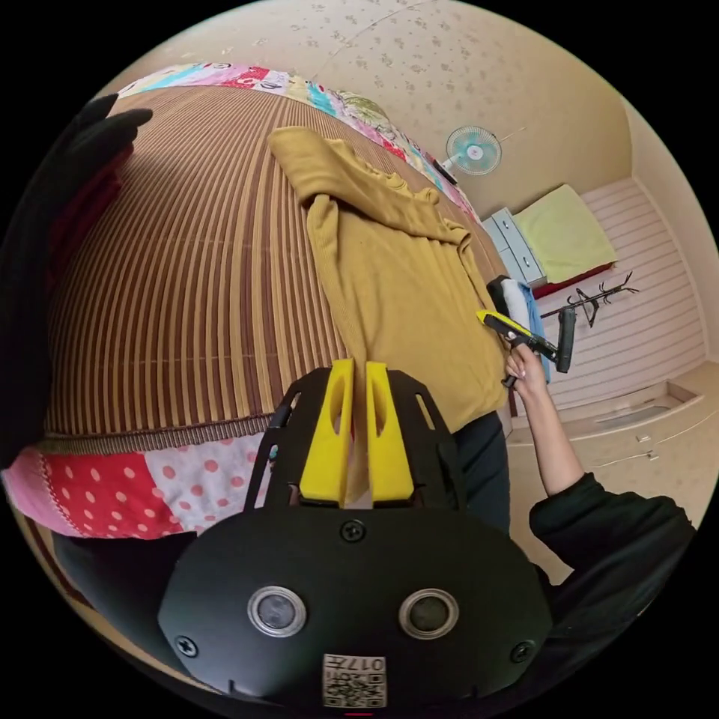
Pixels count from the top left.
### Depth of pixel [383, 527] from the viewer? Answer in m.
around 0.046 metres

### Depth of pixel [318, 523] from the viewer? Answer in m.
around 0.047 metres

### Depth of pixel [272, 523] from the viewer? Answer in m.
around 0.045 metres

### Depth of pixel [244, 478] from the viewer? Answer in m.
around 0.175 metres

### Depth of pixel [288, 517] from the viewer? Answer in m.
around 0.047 metres

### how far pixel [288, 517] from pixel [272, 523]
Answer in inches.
around 0.2 inches

